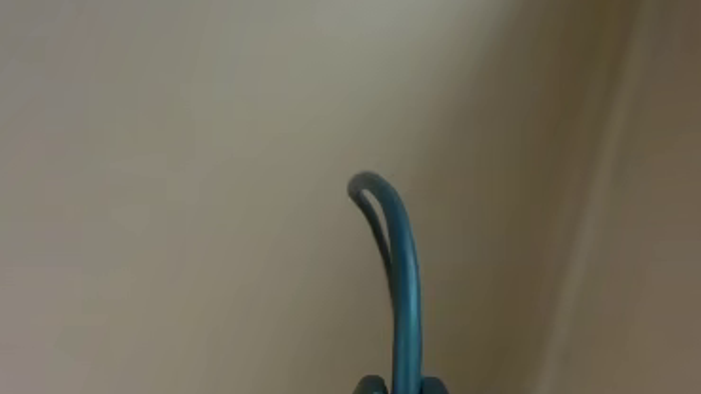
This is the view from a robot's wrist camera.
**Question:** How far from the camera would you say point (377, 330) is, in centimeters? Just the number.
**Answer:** 62.8

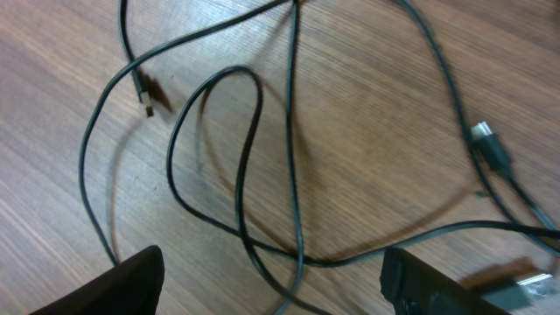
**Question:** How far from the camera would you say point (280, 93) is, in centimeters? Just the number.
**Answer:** 16.9

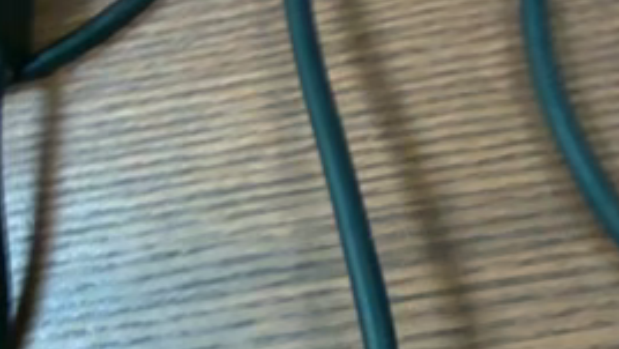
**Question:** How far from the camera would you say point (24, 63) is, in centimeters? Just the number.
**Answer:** 12.3

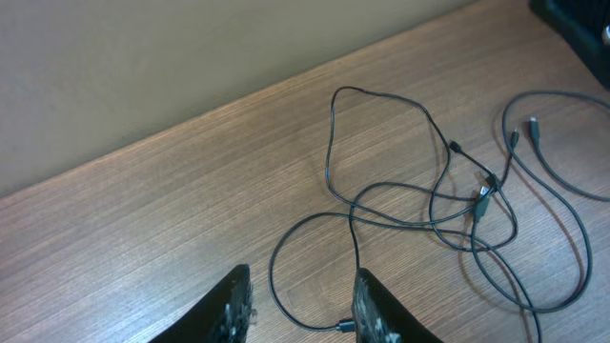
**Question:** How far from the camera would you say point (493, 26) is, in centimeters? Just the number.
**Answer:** 51.2

